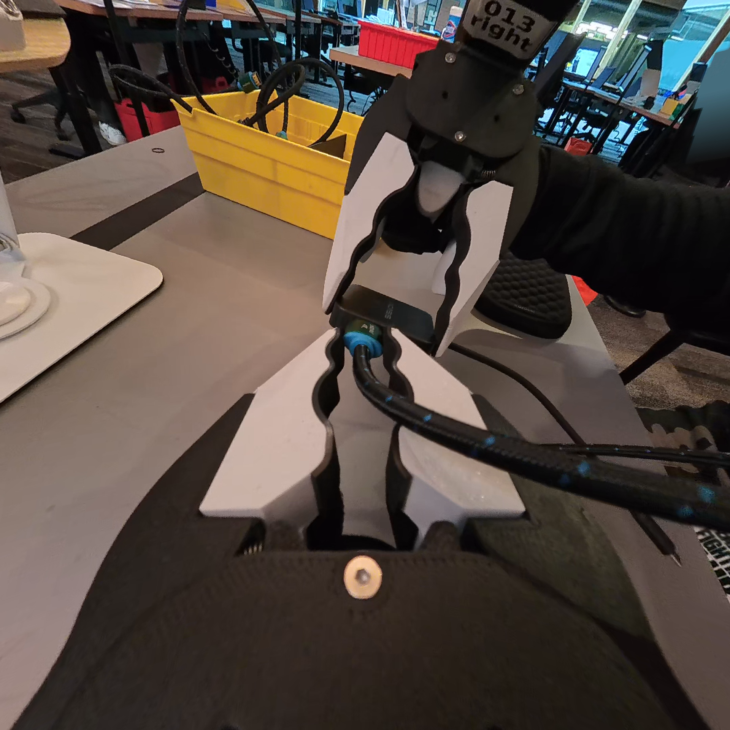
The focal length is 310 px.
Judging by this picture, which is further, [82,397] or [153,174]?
[153,174]

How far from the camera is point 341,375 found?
27.3cm

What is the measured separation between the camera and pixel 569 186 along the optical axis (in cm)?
24.9

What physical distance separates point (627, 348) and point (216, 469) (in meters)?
2.12

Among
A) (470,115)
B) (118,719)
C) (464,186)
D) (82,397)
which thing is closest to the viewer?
(118,719)

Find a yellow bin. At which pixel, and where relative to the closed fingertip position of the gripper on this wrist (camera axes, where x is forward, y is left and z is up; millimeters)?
(268, 165), offset (227, 119, 231)

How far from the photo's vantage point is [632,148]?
3397 millimetres

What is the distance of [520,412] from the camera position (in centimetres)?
28.0

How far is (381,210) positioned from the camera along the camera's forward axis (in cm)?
17.1

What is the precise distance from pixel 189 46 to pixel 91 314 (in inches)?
128.69

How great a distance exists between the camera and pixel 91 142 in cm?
182.5

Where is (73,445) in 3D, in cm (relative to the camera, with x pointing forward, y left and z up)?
(19.8, 18.8, -5.2)

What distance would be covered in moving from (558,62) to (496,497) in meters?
2.72

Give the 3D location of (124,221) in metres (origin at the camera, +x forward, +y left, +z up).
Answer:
(0.369, 0.290, 0.173)

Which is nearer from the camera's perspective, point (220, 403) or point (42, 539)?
point (42, 539)

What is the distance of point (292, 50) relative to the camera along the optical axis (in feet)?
12.01

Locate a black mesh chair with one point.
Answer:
(691, 308)

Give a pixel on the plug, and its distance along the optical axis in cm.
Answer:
[361,332], 13.9 cm

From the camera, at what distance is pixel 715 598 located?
8.02 inches

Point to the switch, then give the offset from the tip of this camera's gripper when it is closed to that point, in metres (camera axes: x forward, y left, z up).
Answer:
[385,312], offset (0.025, -0.012, 0.015)

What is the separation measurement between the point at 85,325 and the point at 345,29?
7.03m
